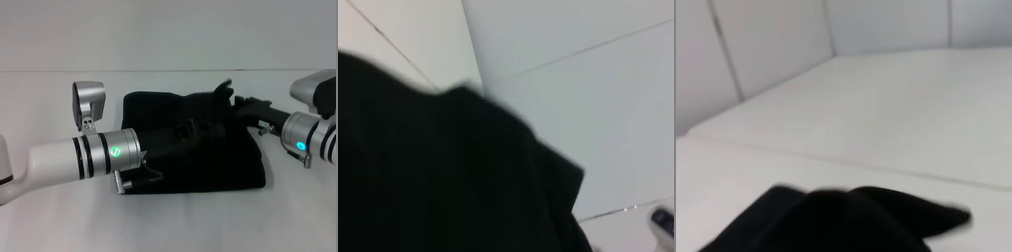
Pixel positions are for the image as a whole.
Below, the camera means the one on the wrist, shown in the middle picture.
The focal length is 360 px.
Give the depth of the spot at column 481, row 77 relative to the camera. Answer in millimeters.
Approximately 835 mm
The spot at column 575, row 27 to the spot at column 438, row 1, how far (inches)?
Approximately 12.1 in
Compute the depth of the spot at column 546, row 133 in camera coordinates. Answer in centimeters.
Approximately 76.8 cm
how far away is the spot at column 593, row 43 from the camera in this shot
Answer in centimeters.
Approximately 78.4 cm
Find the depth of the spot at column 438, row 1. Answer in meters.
Approximately 0.667 m
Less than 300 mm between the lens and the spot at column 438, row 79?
No
